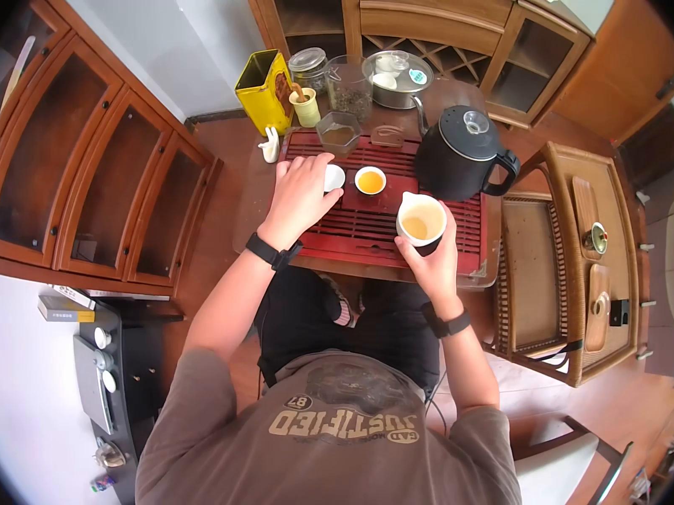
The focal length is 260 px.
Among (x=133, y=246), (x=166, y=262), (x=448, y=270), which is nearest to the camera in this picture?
(x=448, y=270)

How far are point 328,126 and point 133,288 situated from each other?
113.4 cm

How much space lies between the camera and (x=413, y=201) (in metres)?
0.39

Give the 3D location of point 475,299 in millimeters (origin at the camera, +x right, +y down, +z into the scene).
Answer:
(590, 200, 986)

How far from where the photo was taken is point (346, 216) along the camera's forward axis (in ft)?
1.56

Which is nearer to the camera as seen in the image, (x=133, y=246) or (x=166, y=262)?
(x=133, y=246)

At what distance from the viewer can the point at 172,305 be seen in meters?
1.21

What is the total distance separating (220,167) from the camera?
1.40m

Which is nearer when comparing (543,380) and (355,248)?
(355,248)

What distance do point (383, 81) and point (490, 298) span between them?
91.8cm

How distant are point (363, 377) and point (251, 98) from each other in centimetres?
57.3

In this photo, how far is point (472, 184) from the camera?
0.41 metres

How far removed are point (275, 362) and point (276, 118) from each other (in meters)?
0.55

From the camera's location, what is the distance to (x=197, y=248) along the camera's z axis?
1.32m

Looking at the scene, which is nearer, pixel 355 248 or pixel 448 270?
pixel 448 270

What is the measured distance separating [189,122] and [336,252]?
166.6 centimetres

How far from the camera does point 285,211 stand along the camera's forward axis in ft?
1.20

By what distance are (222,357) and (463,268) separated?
0.43 m

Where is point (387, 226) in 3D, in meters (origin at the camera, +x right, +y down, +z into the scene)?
(0.092, -0.048, 0.472)

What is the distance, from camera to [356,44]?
2.939 feet

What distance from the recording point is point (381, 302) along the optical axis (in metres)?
0.62

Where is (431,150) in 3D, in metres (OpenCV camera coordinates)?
(0.163, -0.177, 0.404)

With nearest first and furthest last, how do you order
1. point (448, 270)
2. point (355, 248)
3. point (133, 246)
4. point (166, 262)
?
1. point (448, 270)
2. point (355, 248)
3. point (133, 246)
4. point (166, 262)
